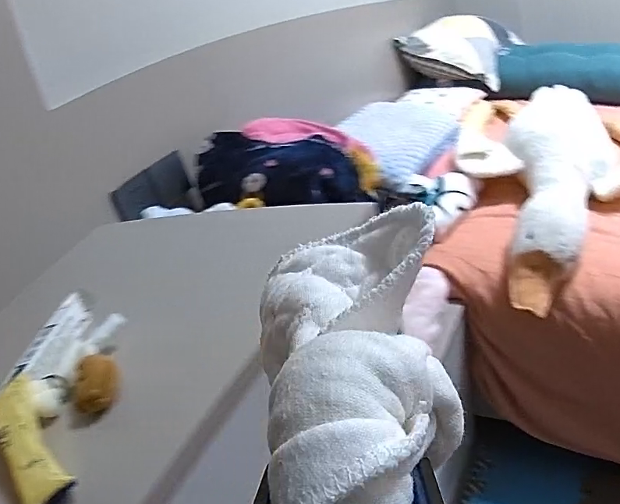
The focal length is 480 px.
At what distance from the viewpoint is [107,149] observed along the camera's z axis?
29.99 inches

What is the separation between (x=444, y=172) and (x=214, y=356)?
0.823 m

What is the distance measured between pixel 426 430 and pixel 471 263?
2.572 ft

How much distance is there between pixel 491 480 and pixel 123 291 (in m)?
0.865

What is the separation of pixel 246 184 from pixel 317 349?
2.270 feet

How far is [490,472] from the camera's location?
93.0cm

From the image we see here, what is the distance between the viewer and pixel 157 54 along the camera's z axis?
839 mm

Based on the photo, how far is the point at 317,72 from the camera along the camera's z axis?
1.300 meters

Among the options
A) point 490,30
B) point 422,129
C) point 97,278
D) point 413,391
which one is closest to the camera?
point 413,391

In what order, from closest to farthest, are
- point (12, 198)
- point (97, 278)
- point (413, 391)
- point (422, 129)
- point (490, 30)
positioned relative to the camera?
point (413, 391) < point (97, 278) < point (12, 198) < point (422, 129) < point (490, 30)

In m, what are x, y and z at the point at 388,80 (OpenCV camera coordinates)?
(0.277, -0.651, 1.703)

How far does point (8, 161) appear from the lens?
60.8cm

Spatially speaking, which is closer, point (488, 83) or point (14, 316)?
point (14, 316)

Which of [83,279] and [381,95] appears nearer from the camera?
[83,279]

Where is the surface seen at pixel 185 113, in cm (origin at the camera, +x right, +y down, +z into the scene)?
(-24.6, -28.2, 90.7)

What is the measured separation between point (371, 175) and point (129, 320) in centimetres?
52.5

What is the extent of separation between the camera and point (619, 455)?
0.761m

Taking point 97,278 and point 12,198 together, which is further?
point 12,198

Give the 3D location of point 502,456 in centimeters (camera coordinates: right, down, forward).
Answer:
(43.9, 45.2, 95.3)

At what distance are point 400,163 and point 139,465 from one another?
826mm

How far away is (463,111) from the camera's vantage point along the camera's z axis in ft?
4.768

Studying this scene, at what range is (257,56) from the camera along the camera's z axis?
1.084 meters

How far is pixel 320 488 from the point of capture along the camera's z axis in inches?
3.17
